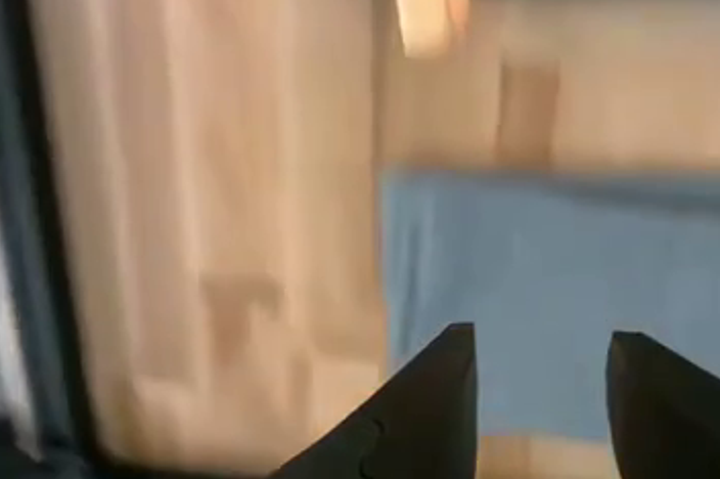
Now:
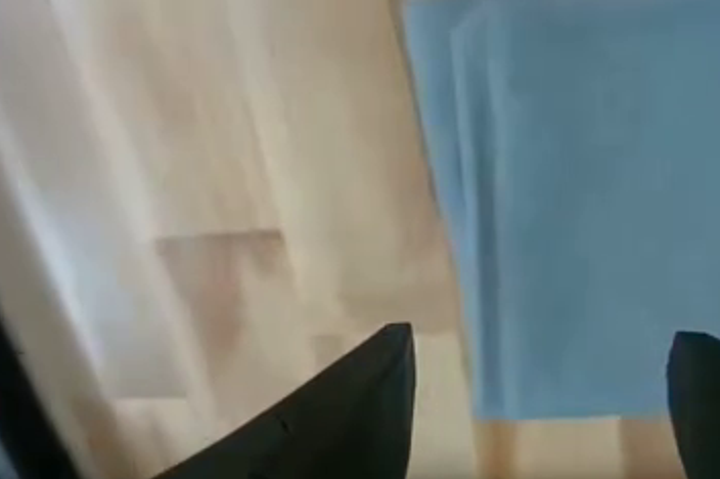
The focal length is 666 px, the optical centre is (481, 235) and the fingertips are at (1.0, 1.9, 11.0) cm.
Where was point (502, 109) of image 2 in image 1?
[431, 242]
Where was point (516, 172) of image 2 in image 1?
[431, 276]
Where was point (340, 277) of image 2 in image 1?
[313, 316]
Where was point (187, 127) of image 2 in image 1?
[237, 201]
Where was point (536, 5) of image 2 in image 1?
[456, 188]
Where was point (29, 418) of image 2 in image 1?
[79, 395]
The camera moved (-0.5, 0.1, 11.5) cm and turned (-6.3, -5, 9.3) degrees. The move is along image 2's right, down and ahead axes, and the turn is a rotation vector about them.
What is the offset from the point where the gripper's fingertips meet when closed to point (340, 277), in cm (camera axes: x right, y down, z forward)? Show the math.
Match in image 1: (313, 316)
Lens distortion: small
Corrected for the turn = (313, 316) rotated by (6.3, 5, -9.3) degrees = (384, 263)
Disparity in x = 384 - 340 = 44 px
Pixels from centre = 384 - 481 = -97 px
Depth = (focal length · move right - pixels from centre · move ahead) / disparity = (666 · (-0.5) - (-97) · 11.5) / 44 = (-333 - (-1115.5)) / 44 = 782.5 / 44 = 17.8 cm
Right of the camera = (x - centre x) · depth / focal length = (340 - 481) · 17.8 / 666 = -3.8 cm
Down from the camera = (y - centre y) · depth / focal length = (277 - 235) · 17.8 / 666 = 1.1 cm
Offset = (right, down, depth) - fingertips = (-3.8, 1.1, 17.8) - (1.0, 1.9, 11.0) = (-4.8, -0.8, 6.8) cm
Is that point where the fingertips would close? no
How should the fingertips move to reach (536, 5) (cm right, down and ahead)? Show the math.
Match in image 1: (456, 188)
Lens distortion: small
Corrected for the turn = (456, 188) rotated by (6.3, 5, -9.3) degrees = (501, 114)
Disparity in y = 114 - 5 = 109 px
Pixels from centre = 114 - 235 = -121 px
Depth = (focal length · move down - pixels from centre · move ahead) / disparity = (666 · 0.1 - (-121) · 11.5) / 109 = (66.6 - (-1391.5)) / 109 = 1458.1 / 109 = 13.4 cm
Right of the camera = (x - centre x) · depth / focal length = (536 - 481) · 13.4 / 666 = 1.1 cm
Down from the camera = (y - centre y) · depth / focal length = (5 - 235) · 13.4 / 666 = -4.6 cm
Offset = (right, down, depth) - fingertips = (1.1, -4.6, 13.4) - (1.0, 1.9, 11.0) = (0.1, -6.5, 2.4) cm
Is that point where the fingertips would close? no
